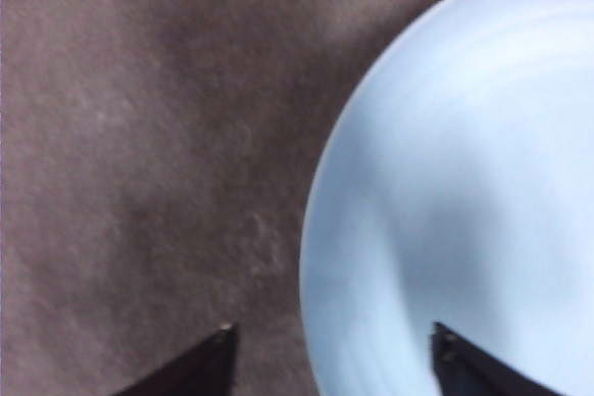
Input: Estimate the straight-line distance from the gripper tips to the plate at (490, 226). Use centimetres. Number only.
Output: 6.9
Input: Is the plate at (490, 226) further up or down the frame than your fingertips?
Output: up
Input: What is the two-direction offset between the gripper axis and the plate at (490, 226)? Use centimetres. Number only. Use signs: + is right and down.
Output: [5.4, -2.2]
